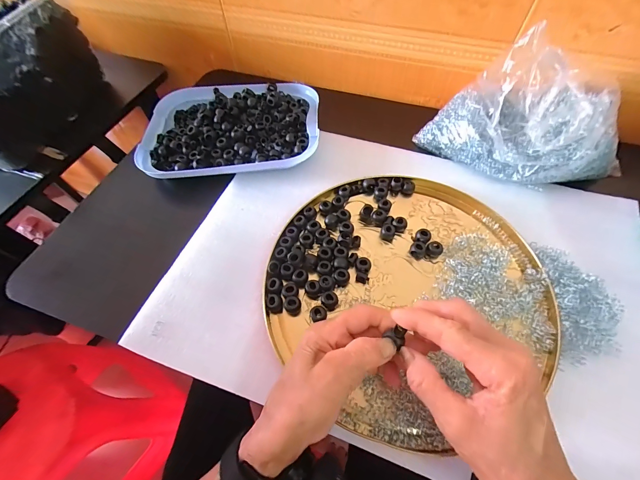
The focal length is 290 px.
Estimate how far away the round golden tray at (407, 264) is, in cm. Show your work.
Endpoints: (264, 310), (558, 310)
Actual size ≈ 32.6 cm
Apparent size = 558 − 264 = 294 px
Depth = focal length × actual size / apparent size = 290 × 32.6 / 294 = 32.2 cm
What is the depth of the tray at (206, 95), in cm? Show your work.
Endpoints: (135, 147), (319, 131)
Actual size ≈ 28.3 cm
Apparent size = √((319 − 135)² + (147 − 131)²) = 185 px
Depth = focal length × actual size / apparent size = 290 × 28.3 / 185 = 44.4 cm
